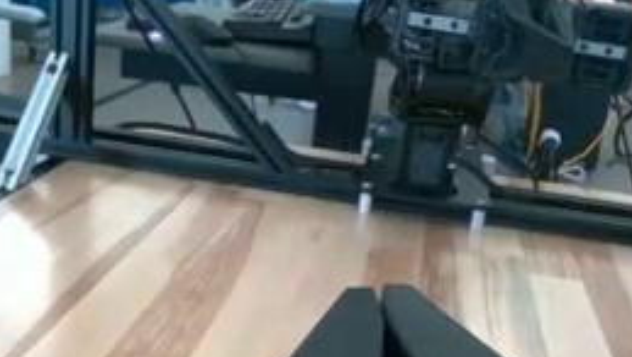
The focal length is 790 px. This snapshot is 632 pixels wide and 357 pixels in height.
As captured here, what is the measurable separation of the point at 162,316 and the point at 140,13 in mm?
432

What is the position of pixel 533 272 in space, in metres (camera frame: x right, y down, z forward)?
(0.181, 0.079, 0.664)

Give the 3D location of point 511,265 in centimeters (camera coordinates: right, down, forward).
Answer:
(16.4, 7.4, 67.1)

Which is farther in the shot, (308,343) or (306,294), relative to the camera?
(306,294)

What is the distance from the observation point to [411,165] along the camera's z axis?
2.499 feet

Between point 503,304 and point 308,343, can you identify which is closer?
point 308,343

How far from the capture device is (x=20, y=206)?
0.670 meters

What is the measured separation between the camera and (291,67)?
116.7 cm

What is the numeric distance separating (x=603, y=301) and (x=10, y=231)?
47.0 centimetres

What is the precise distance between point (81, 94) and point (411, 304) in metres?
0.741

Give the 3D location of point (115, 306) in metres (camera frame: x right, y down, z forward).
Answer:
(-0.133, 0.085, 0.518)

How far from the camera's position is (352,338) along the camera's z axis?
8.6 cm

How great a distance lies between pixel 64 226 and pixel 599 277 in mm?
448

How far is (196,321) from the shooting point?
1.681 ft

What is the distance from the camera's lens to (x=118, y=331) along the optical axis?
1.609 ft

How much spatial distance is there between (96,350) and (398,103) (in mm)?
393

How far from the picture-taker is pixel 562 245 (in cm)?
73.2

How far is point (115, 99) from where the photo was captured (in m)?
0.930

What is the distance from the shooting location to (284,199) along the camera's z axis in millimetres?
771

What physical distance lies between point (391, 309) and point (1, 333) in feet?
1.414
